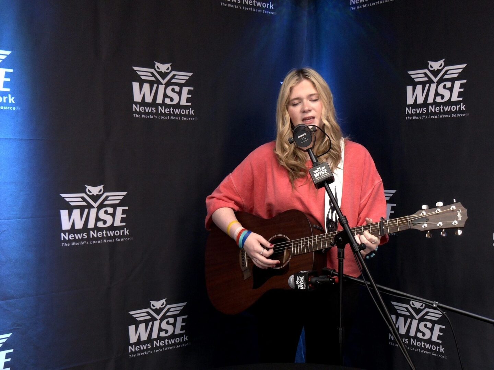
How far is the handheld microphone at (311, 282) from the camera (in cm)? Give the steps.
Edge pixels: (287, 280), (335, 280)
Actual size across the line of sight ≈ 16.3 cm
Size in pixels = 335 - 287 = 48 px
Focal length ≈ 460 px
Distance from the camera = focal length * actual size / size in pixels = 460 * 16.3 / 48 = 156.2 cm
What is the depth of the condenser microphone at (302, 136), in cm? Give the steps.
Edge pixels: (313, 125), (302, 150)
Actual size across the line of sight ≈ 9.7 cm
Size in pixels = sqrt((313 - 302)^2 + (150 - 125)^2) = 27 px
Distance from the camera = focal length * actual size / size in pixels = 460 * 9.7 / 27 = 165.3 cm
